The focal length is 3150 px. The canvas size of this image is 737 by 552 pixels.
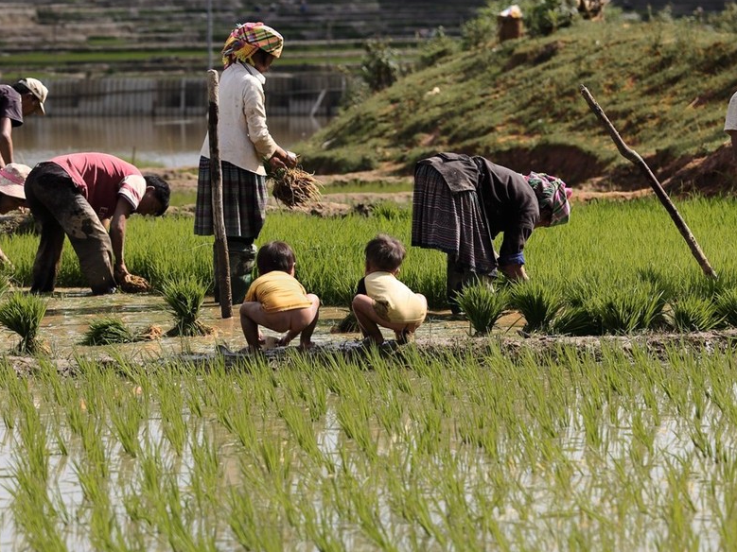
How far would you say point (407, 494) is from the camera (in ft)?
27.1

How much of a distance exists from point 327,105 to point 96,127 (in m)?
9.33

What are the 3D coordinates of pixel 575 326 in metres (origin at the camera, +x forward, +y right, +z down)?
(12.81, 0.84, 0.21)

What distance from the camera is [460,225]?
13.7 meters

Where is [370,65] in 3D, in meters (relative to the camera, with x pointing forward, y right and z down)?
(48.86, 0.03, -3.26)

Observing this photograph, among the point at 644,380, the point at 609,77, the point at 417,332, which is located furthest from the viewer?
the point at 609,77

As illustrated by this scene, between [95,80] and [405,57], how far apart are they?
6552mm

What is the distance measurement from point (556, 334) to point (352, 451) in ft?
10.7

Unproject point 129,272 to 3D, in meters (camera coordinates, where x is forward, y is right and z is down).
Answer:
(16.61, -1.26, -0.02)

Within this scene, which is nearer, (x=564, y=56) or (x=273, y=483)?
(x=273, y=483)

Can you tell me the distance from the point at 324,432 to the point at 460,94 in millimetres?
28408

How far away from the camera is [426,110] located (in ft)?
126

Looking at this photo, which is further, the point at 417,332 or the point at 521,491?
the point at 417,332

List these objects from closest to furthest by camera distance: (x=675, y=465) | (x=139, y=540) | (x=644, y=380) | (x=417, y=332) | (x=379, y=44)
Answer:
(x=139, y=540) < (x=675, y=465) < (x=644, y=380) < (x=417, y=332) < (x=379, y=44)

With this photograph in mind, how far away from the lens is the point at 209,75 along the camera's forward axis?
14.0 metres

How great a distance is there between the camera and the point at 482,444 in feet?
32.0

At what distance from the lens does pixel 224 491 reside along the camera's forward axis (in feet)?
28.6

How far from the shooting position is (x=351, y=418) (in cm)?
989

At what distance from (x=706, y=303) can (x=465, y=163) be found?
154 centimetres

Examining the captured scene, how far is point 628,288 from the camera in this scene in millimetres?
13133

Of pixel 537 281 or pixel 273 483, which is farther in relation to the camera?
pixel 537 281

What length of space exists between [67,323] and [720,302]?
3.05 metres

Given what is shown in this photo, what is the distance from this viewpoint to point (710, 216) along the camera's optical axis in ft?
65.2
